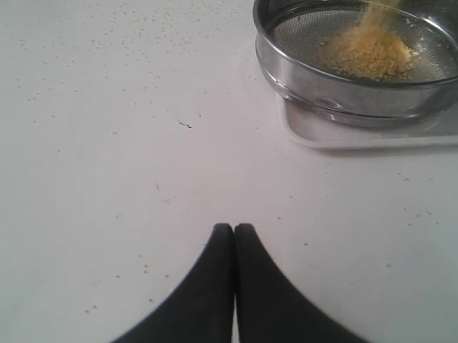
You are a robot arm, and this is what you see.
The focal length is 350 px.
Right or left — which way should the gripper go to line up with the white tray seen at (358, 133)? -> right
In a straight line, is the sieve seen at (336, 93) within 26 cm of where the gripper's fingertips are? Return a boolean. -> true
